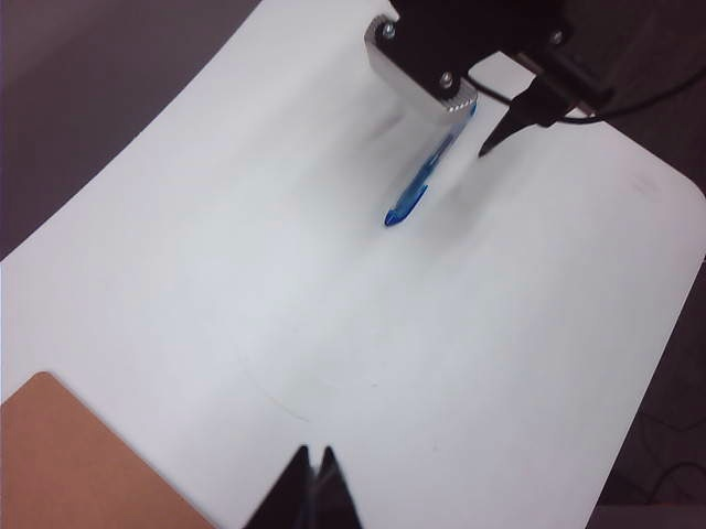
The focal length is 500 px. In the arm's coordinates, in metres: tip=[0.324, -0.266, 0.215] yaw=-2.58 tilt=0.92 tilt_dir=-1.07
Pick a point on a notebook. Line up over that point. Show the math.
Notebook: at (66, 464)
Going straight down, the gripper lands at: (315, 480)
Gap right in the image ≈ -0.155 m
Gap up in the image ≈ 0.005 m
Image right, in the arm's axes = (cos(yaw), sin(yaw)) = (cos(-2.58), sin(-2.58)) = (-0.846, -0.533)
Image up, in the arm's axes = (-sin(yaw), cos(yaw)) = (0.533, -0.846)
Move = gap right × image right + gap up × image up = -0.155 × (-0.846, -0.533) + 0.005 × (0.533, -0.846) = (0.134, 0.078) m
Goal = tip + move = (0.324, -0.266) + (0.134, 0.078) = (0.458, -0.188) m
Length of the move = √(0.134² + 0.078²) = 0.155 m
Lined up already (within 0.02 m)? 0.155 ≥ 0.02, so no
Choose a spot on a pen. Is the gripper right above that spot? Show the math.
Pen: at (420, 183)
Going straight down, the gripper lands at: (315, 480)
Gap right in the image ≈ 0.074 m
Gap up in the image ≈ 0.227 m
Image right, in the arm's axes = (cos(yaw), sin(yaw)) = (cos(-2.58), sin(-2.58)) = (-0.846, -0.533)
Image up, in the arm's axes = (-sin(yaw), cos(yaw)) = (0.533, -0.846)
Move = gap right × image right + gap up × image up = 0.074 × (-0.846, -0.533) + 0.227 × (0.533, -0.846) = (0.058, -0.231) m
Goal = tip + move = (0.324, -0.266) + (0.058, -0.231) = (0.382, -0.497) m
Length of the move = √(0.058² + (-0.231)²) = 0.238 m
Lined up (within 0.02 m)? 0.238 ≥ 0.02, so no
